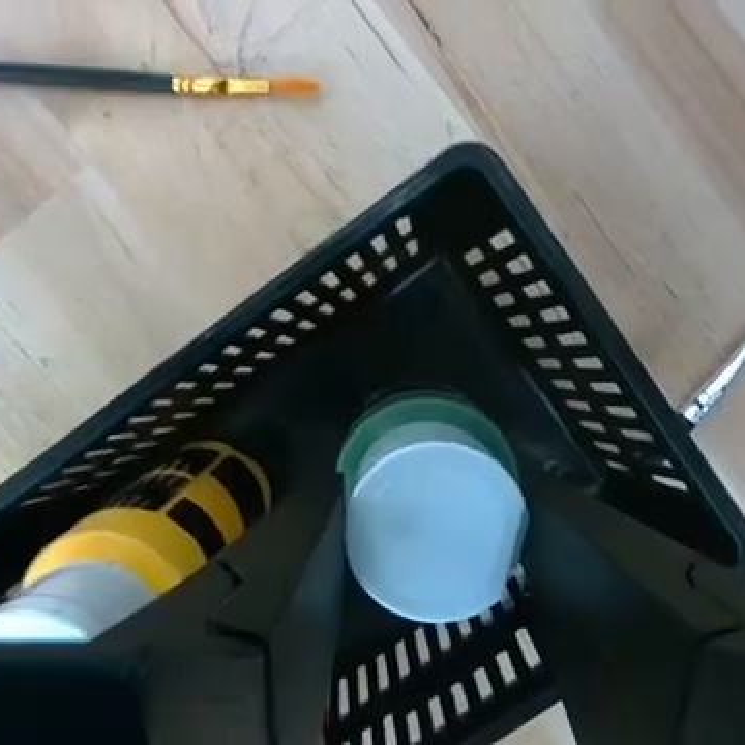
Question: If a depth map placed the white cap at x=435, y=510 at the distance where the thin dark-handled paintbrush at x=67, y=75 really is, would the mapped distance for the white cap at x=435, y=510 be too low or too high?
Answer: Too high

Question: Would a depth camera at this viewpoint give the white cap at x=435, y=510 a lesser depth reading than the thin dark-handled paintbrush?
Answer: Yes

Question: Viewed upside down, would the white cap at x=435, y=510 look higher in the photo than the thin dark-handled paintbrush?
Answer: Yes

Question: After spinning the image half a turn, is the thin dark-handled paintbrush on the right-hand side?
Answer: Yes

Question: In a selfie-style mirrored version of this photo, is the thin dark-handled paintbrush on the left side?
Answer: No

Question: When a scanner sweeps this picture from top to bottom, does it reach the white cap at x=435, y=510 earlier than the thin dark-handled paintbrush?
Answer: No

